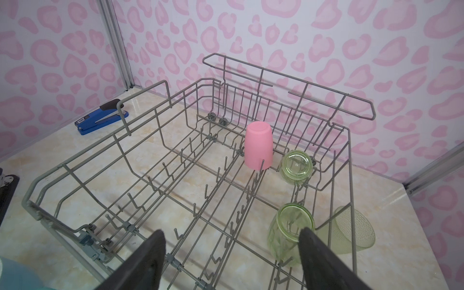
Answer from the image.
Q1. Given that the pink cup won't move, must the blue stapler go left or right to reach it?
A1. right

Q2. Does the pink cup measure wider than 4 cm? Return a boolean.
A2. true

